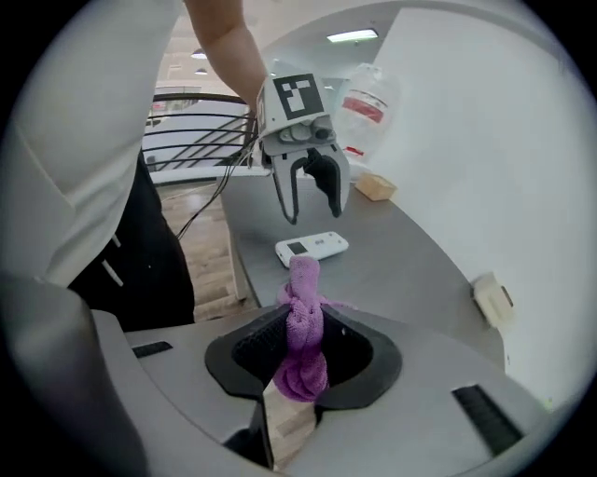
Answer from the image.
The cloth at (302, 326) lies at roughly 3 inches from the camera.
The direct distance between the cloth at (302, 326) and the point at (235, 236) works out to 7 inches.
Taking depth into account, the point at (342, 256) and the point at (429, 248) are 19 inches apart.
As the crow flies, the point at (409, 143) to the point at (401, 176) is 7 inches.
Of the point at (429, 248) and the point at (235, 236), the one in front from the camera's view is the point at (235, 236).
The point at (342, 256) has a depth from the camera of 10 inches.
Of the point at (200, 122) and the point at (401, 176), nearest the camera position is the point at (401, 176).
